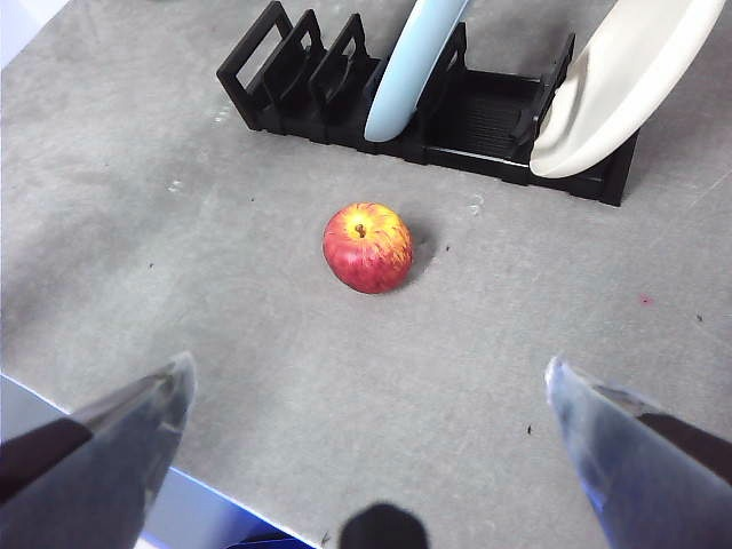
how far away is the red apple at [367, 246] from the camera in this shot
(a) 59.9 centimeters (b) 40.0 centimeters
b
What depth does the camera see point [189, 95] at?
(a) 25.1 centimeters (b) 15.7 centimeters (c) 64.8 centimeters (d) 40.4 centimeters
c
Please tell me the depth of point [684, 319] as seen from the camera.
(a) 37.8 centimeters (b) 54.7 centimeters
a
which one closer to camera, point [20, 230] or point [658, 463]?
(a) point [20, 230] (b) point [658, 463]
b
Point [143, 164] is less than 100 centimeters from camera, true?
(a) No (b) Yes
b
